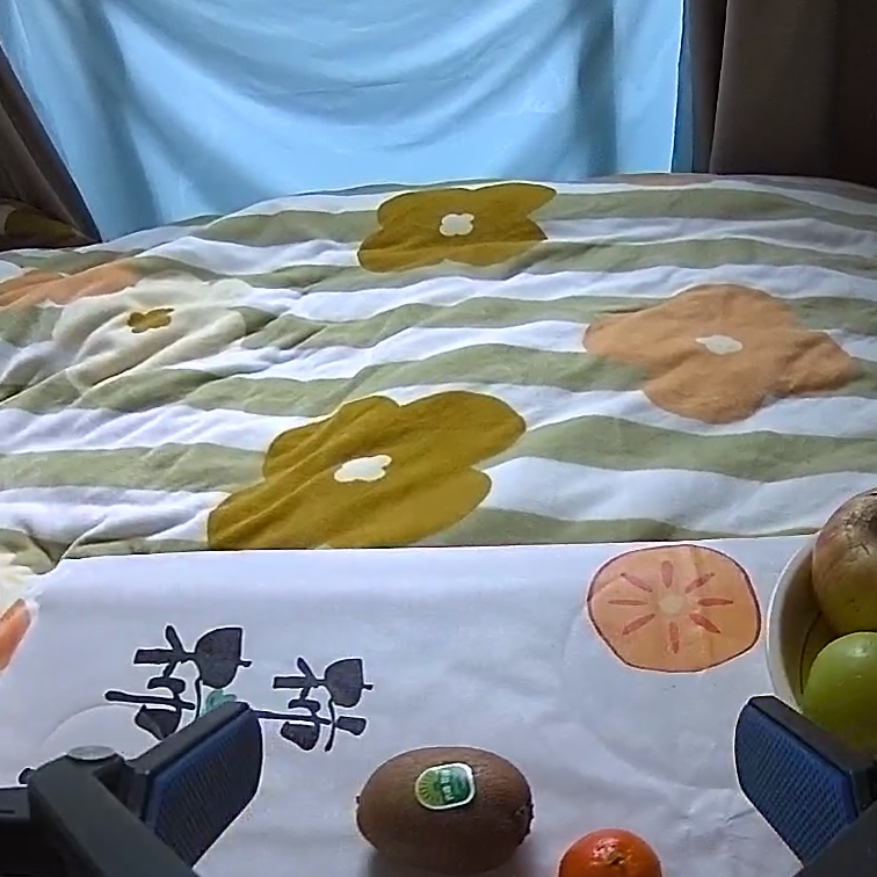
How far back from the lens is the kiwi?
approximately 291 millimeters
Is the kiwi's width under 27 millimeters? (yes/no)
no
